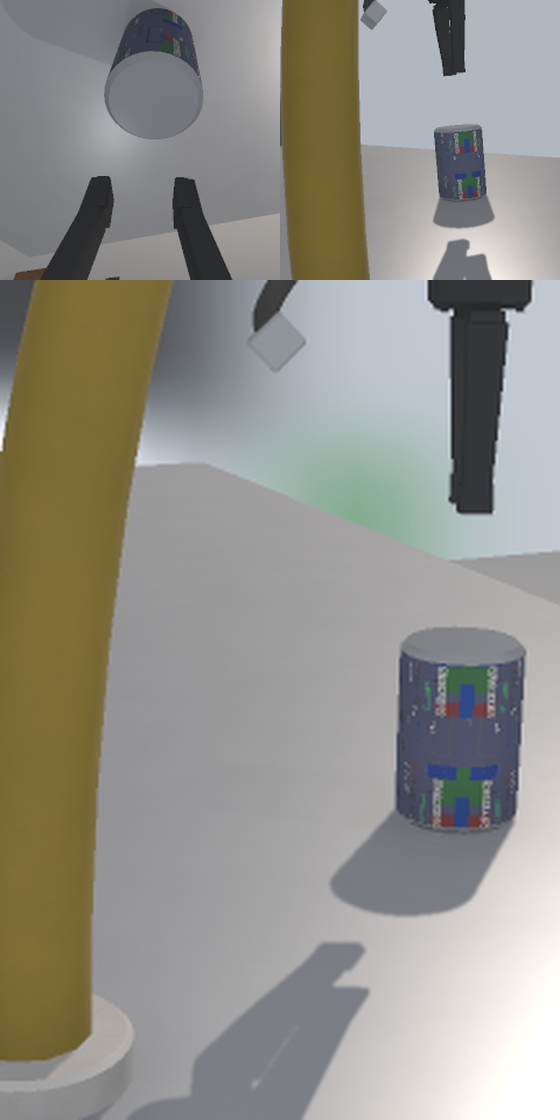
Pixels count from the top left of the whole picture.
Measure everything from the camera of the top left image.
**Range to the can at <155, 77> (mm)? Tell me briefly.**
Looking through the camera, the can at <155, 77> is about 176 mm away.

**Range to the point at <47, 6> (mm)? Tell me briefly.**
Looking through the camera, the point at <47, 6> is about 260 mm away.

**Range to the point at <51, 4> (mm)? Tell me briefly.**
Looking through the camera, the point at <51, 4> is about 259 mm away.

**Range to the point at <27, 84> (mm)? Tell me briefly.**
Looking through the camera, the point at <27, 84> is about 317 mm away.

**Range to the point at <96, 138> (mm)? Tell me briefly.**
Looking through the camera, the point at <96, 138> is about 363 mm away.

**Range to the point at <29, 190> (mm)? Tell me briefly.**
Looking through the camera, the point at <29, 190> is about 454 mm away.

